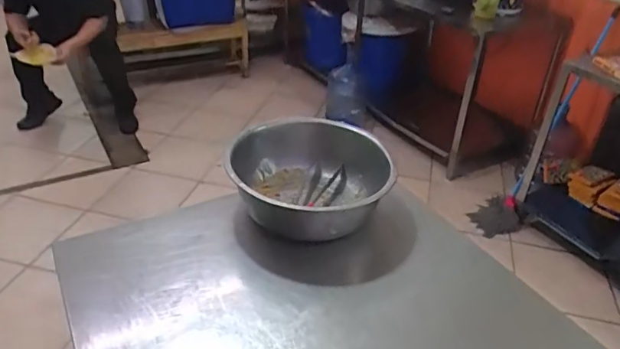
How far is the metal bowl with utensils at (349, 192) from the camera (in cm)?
112.5
